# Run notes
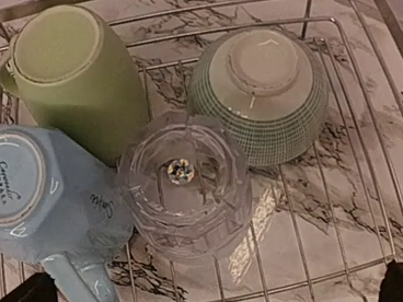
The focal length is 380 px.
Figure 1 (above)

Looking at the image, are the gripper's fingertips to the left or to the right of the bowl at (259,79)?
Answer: left
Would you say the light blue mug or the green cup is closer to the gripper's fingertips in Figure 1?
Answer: the light blue mug
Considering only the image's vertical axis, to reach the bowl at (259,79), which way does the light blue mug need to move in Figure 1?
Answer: up
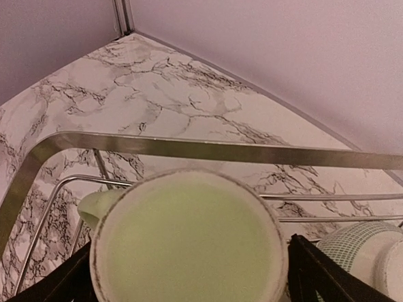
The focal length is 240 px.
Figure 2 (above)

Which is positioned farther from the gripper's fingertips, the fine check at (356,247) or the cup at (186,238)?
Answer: the fine check
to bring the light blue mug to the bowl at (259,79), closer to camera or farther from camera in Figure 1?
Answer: farther
